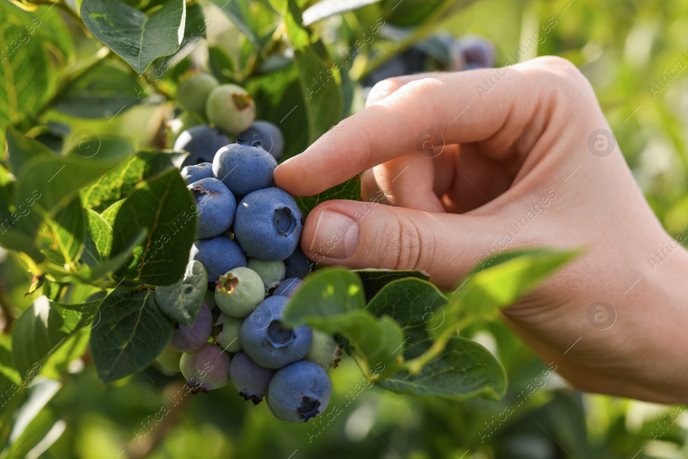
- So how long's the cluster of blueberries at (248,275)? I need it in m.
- Roughly 0.080 m.
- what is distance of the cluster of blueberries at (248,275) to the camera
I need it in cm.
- The cluster of blueberries at (248,275) sits about 15.6 cm away.
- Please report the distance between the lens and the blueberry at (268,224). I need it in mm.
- Depth: 157 mm.
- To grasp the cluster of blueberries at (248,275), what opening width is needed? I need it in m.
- 0.035 m
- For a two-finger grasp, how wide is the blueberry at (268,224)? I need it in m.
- It measures about 0.017 m.
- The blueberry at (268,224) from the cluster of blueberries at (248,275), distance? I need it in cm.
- Approximately 1.2 cm.
